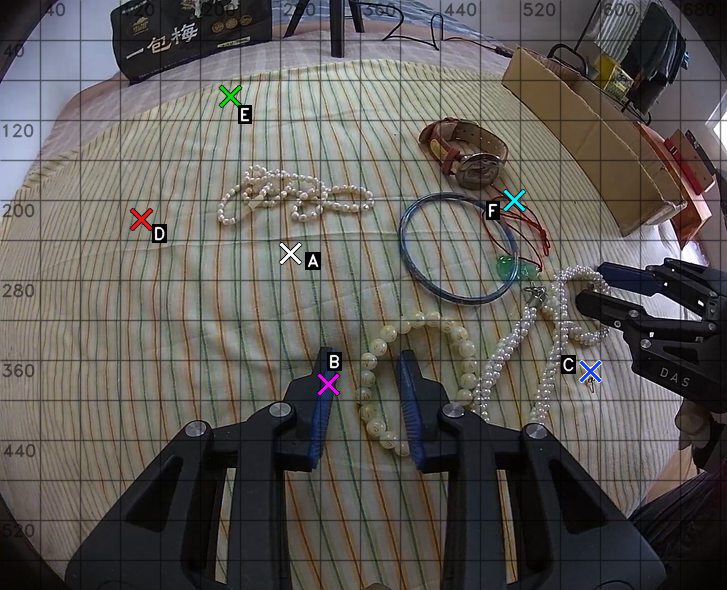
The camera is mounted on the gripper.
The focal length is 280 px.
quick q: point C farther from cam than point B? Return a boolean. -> True
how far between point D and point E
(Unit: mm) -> Around 139 millimetres, point to point.
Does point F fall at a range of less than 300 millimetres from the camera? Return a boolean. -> True
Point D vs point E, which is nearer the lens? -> Point D is closer.
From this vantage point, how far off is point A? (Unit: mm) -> Depth: 131 millimetres.
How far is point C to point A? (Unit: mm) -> I get 186 millimetres.
